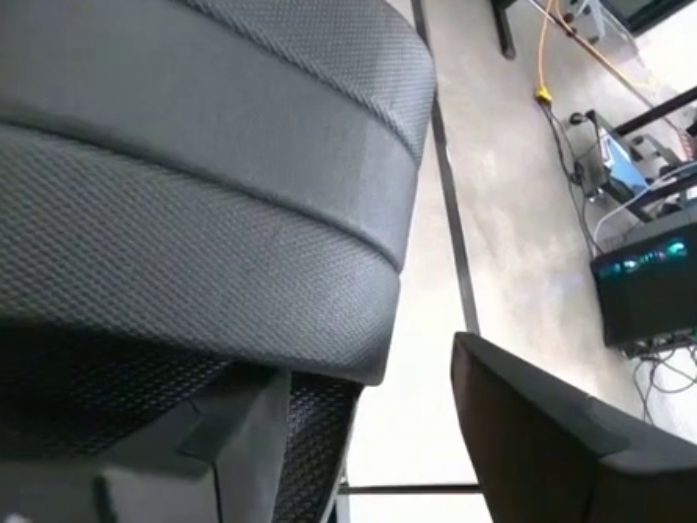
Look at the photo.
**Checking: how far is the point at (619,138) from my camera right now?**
approximately 3.32 m

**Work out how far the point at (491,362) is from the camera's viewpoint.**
approximately 0.09 m

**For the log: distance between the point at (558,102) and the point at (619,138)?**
approximately 0.52 m

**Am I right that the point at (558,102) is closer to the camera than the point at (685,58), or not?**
yes

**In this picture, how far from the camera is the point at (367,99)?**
approximately 0.10 m

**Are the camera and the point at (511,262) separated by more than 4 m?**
no

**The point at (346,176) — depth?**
approximately 0.10 m

